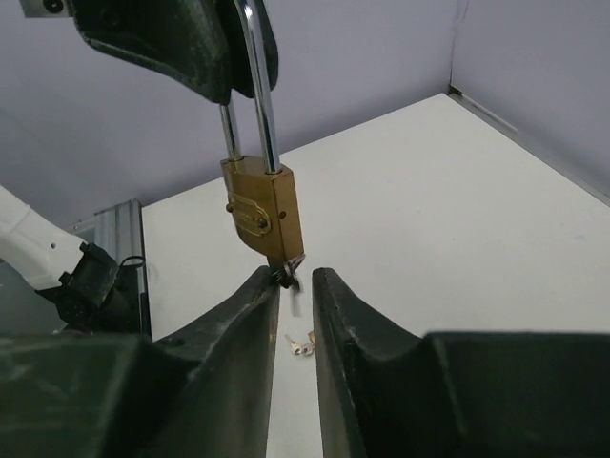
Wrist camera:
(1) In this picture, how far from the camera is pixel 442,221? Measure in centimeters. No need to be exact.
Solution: 59
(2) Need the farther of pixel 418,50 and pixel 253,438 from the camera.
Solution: pixel 418,50
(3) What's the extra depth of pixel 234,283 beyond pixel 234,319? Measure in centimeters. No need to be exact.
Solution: 49
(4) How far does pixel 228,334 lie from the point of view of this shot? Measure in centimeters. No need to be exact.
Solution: 8
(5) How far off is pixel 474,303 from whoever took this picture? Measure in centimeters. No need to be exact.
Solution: 49
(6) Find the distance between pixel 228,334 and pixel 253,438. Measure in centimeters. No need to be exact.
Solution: 2
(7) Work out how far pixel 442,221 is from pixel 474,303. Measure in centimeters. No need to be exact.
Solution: 15
